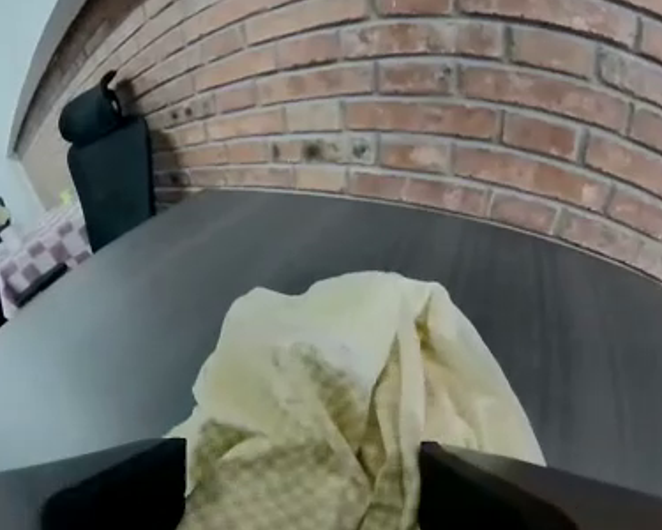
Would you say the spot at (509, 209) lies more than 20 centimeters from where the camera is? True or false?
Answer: True
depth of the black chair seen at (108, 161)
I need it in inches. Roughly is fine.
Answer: Roughly 25 inches
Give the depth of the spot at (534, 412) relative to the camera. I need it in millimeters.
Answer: Roughly 168 millimeters
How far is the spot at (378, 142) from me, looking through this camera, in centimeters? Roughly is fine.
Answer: Roughly 44 centimeters
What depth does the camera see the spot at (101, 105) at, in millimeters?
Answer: Roughly 526 millimeters
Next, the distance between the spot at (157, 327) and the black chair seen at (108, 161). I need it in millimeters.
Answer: Roughly 704 millimeters
